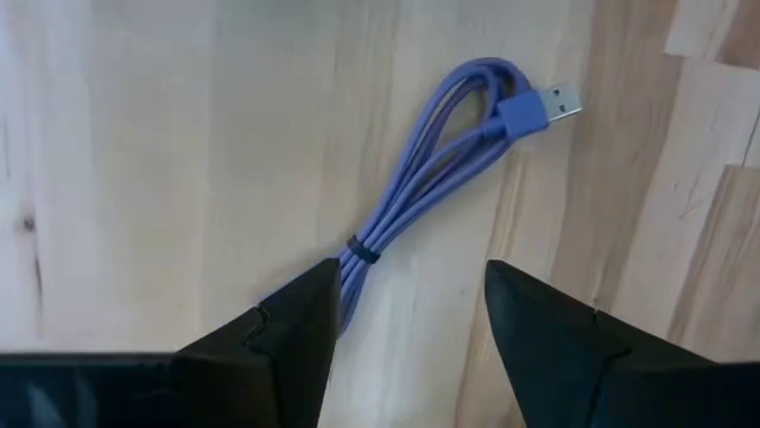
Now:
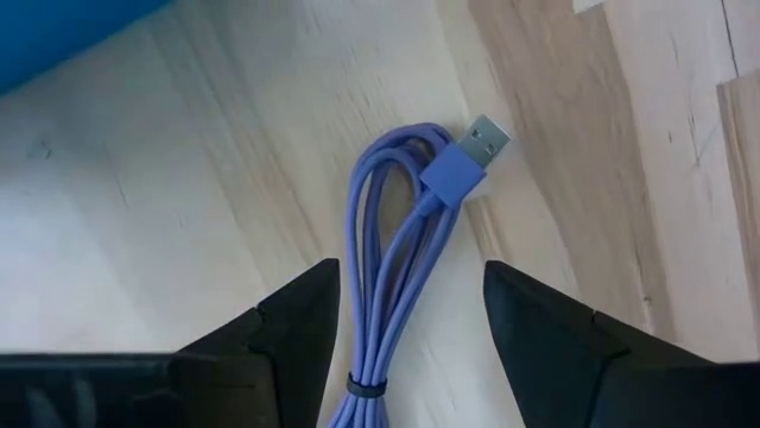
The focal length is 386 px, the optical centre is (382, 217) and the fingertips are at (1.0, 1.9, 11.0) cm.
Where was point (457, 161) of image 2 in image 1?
[531, 105]
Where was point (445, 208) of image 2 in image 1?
[503, 138]
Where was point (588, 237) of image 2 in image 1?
[580, 230]
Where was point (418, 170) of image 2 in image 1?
[497, 99]
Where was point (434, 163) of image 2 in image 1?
[510, 99]
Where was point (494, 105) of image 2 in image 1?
[573, 85]
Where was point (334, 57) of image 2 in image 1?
out of view
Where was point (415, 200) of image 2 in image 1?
[482, 122]
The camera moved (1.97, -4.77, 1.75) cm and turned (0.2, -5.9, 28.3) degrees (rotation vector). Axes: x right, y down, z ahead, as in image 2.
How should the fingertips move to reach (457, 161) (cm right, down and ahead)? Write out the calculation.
Same point in image 1: (531, 105)
Lens distortion: small
Without the rotation = (531, 105) rotated by (-0.2, 5.9, -28.3) degrees = (502, 33)
Shift in y = 33 - 161 = -128 px
Pixels from centre = 33 - 217 = -184 px
Depth = (focal length · move down - pixels from centre · move ahead) / shift = (386 · (-4.77) - (-184) · 1.75) / (-128) = (-1841.22 - (-322)) / (-128) = -1519.22 / (-128) = 11.9 cm
Right of the camera = (x - centre x) · depth / focal length = (457 - 382) · 11.9 / 386 = 2.3 cm
Down from the camera = (y - centre y) · depth / focal length = (161 - 217) · 11.9 / 386 = -1.7 cm
From the fingertips = (right, down, depth) - fingertips = (2.3, -1.7, 11.9) - (1.0, 1.9, 11.0) = (1.3, -3.6, 0.9) cm
Would closing now pinch that exact spot? no
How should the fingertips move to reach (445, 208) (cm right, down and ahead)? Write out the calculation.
Same point in image 1: (503, 138)
Lens distortion: small
Without the rotation = (503, 138) rotated by (-0.2, 5.9, -28.3) degrees = (492, 78)
Shift in y = 78 - 208 = -130 px
Pixels from centre = 78 - 217 = -139 px
Depth = (focal length · move down - pixels from centre · move ahead) / shift = (386 · (-4.77) - (-139) · 1.75) / (-130) = (-1841.22 - (-243.25)) / (-130) = -1597.97 / (-130) = 12.3 cm
Right of the camera = (x - centre x) · depth / focal length = (445 - 382) · 12.3 / 386 = 2.0 cm
Down from the camera = (y - centre y) · depth / focal length = (208 - 217) · 12.3 / 386 = -0.3 cm
From the fingertips = (right, down, depth) - fingertips = (2.0, -0.3, 12.3) - (1.0, 1.9, 11.0) = (1.0, -2.2, 1.3) cm
Would closing now pinch that exact spot? no
